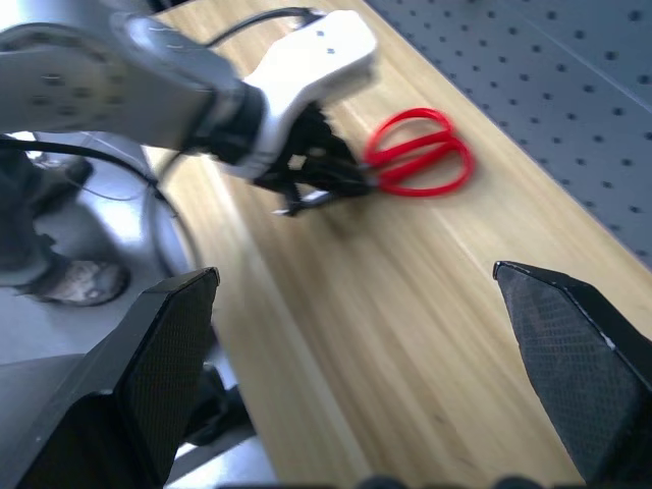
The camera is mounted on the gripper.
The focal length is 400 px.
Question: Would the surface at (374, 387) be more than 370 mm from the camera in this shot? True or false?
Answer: False.

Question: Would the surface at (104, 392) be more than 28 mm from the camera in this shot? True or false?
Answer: True.

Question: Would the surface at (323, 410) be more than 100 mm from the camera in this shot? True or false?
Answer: True.

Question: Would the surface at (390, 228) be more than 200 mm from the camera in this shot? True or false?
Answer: True.

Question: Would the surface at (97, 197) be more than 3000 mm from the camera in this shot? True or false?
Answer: False.

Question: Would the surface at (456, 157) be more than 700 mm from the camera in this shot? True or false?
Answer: False.

